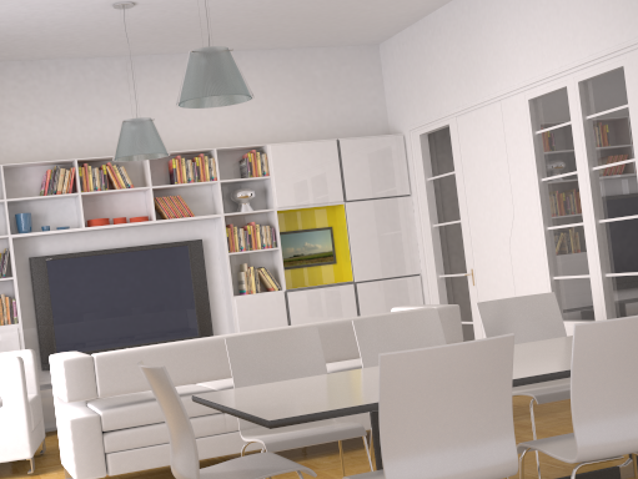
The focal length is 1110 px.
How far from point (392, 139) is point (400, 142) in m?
0.09

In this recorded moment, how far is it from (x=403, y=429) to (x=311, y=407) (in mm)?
537

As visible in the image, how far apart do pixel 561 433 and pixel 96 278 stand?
5.31 metres

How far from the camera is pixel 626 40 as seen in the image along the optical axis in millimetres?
7754

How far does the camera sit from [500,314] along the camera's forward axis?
5.82 meters

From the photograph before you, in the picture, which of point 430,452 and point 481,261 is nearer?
point 430,452

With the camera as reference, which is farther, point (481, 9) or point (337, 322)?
point (481, 9)

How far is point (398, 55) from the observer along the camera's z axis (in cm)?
1145

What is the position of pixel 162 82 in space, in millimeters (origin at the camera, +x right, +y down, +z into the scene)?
(-1556, -1564, 11119)

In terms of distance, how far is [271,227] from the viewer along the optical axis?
36.7 ft

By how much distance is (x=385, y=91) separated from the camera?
1188 cm

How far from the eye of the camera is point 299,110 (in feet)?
38.0

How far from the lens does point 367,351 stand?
5521 mm

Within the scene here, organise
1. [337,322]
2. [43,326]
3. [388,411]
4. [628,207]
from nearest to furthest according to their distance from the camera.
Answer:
1. [388,411]
2. [337,322]
3. [628,207]
4. [43,326]

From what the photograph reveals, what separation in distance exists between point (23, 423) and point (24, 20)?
3411mm

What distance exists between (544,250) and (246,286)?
318 cm

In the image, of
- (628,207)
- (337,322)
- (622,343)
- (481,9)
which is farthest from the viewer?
(481,9)

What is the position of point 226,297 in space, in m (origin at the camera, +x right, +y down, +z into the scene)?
(-0.91, 0.58, 11.00)

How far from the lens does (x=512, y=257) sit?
9.62m

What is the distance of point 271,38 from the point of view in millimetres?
10937

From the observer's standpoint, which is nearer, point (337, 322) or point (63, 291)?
point (337, 322)

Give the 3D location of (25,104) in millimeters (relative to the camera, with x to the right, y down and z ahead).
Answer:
(-2801, -1294, 10680)

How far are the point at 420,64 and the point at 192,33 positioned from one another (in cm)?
228
